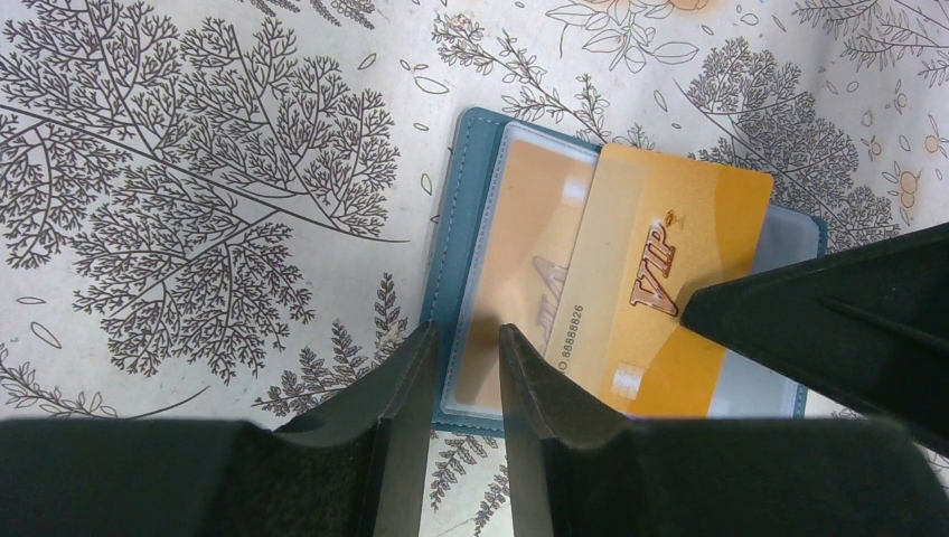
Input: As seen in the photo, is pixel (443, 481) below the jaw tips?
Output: Yes.
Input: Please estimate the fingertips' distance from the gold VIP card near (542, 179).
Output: Around 5.5 centimeters, I'd say.
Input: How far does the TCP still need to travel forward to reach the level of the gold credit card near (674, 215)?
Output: 3.3 centimeters in the pointing direction.
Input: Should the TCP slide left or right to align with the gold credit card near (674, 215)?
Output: I'm going with right.
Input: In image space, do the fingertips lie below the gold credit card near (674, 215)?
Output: Yes.
